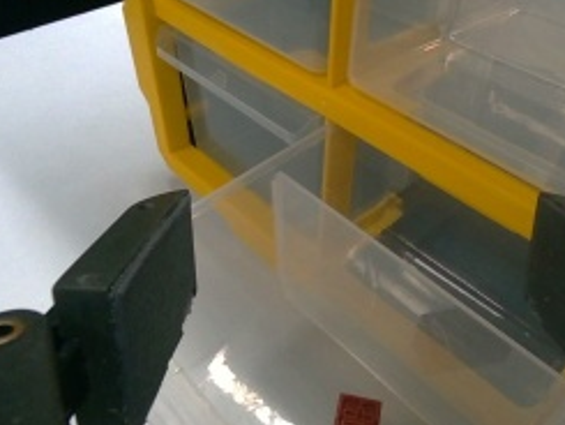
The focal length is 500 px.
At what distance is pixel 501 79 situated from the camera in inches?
5.33

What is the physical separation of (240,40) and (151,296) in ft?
0.510

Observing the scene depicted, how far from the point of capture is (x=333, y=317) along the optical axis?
204 mm

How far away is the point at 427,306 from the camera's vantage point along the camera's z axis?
149 millimetres

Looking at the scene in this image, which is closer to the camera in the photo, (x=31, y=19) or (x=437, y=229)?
(x=437, y=229)

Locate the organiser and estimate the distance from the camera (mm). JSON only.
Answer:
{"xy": [473, 144], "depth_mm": 150}

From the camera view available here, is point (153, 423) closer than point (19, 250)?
Yes

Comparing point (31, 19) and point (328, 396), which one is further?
point (31, 19)

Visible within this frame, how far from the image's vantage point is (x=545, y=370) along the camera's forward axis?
0.403ft

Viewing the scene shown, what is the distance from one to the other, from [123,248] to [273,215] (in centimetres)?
11.5

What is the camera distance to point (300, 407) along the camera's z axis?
0.729 feet

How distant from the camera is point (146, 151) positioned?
0.350 meters

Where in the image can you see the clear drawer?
(312,386)

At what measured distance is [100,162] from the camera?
343mm

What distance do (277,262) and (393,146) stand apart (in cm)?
7.6

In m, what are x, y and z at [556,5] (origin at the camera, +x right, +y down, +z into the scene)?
(0.067, -0.051, 0.117)

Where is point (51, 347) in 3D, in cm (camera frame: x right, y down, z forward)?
(-2.8, 1.7, 6.4)

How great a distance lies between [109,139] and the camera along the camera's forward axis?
1.182 ft

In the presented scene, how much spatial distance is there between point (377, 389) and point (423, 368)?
0.062 m
